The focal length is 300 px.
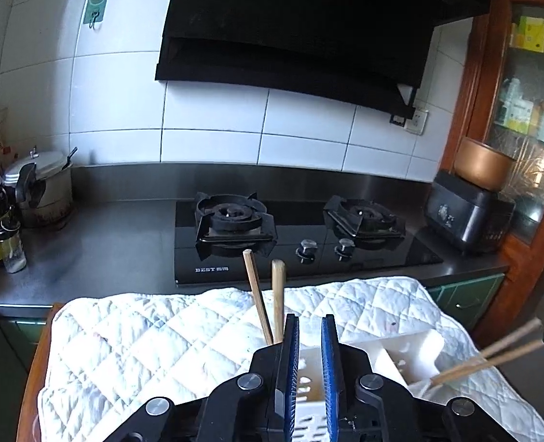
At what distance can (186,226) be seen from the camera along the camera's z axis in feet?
2.56

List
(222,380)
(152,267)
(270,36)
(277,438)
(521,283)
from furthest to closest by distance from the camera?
(521,283) > (270,36) > (152,267) > (222,380) > (277,438)

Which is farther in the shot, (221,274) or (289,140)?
(289,140)

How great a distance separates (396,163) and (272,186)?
1.783 feet

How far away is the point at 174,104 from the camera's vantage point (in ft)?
2.78

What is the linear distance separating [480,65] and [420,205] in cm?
73.4

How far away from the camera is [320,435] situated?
0.23m

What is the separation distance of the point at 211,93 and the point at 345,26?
468mm

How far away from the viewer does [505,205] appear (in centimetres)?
77.7

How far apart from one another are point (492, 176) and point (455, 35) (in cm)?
70.4

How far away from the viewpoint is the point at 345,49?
0.81m

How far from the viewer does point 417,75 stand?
911 millimetres

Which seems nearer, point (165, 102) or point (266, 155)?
point (165, 102)

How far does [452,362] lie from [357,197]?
81.7 centimetres

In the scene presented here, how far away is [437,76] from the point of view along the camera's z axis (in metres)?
1.02

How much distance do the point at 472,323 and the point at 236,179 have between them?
1.06 metres

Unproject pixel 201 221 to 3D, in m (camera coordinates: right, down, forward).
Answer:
(-0.173, 0.000, 0.715)

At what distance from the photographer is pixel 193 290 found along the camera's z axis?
1.804ft

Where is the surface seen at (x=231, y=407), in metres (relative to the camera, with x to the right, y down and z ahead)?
(-0.012, 0.046, 0.064)

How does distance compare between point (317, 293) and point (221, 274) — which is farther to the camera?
point (221, 274)

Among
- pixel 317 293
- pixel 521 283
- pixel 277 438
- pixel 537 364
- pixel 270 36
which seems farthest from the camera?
pixel 537 364

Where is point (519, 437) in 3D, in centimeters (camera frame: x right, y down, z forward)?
(36.6, 32.3, 23.5)

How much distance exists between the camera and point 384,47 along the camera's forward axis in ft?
2.73
